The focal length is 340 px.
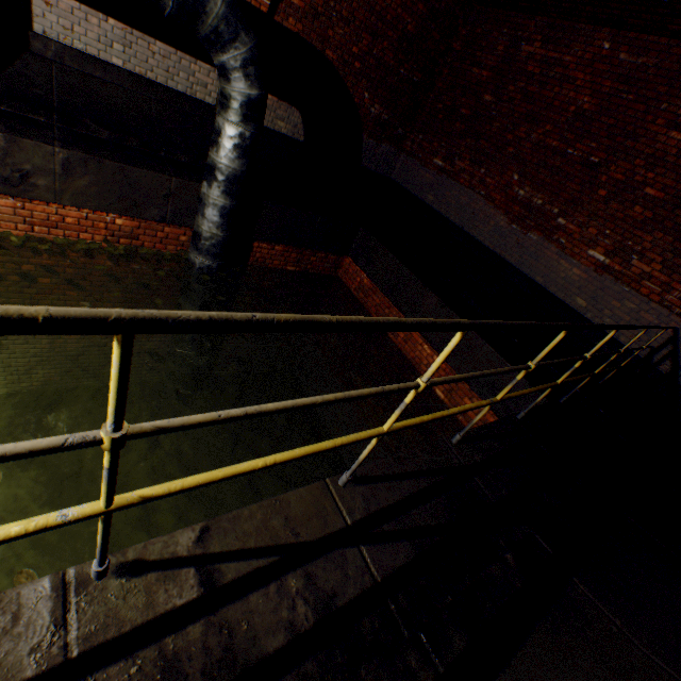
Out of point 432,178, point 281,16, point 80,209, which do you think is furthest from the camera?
point 432,178

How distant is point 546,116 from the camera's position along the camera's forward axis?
639 centimetres

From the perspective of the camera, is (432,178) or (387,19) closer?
(387,19)

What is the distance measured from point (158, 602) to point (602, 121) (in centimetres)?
825

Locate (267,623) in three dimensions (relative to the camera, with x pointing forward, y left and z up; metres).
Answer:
(1.46, 0.31, -1.21)

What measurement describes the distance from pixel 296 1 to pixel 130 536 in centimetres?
952

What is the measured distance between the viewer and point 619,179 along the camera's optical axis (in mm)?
5578

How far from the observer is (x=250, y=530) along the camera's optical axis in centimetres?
171

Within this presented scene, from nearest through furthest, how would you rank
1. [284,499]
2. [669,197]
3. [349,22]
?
1. [284,499]
2. [669,197]
3. [349,22]

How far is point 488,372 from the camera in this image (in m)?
2.04

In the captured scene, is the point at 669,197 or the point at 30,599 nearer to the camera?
the point at 30,599

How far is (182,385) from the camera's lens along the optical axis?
702 cm

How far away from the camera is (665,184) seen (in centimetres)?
516

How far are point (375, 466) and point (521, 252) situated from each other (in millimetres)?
6154

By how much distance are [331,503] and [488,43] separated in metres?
9.48

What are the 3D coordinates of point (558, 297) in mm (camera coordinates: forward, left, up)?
(6309, -4032, 798)

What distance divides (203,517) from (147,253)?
4.79 m

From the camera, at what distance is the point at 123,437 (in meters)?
0.86

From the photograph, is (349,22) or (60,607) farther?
(349,22)

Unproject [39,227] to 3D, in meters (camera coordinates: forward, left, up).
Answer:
(4.43, 3.91, 1.47)

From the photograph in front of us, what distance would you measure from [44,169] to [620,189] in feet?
27.0

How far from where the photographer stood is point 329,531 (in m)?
1.88

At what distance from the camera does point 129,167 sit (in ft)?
14.4
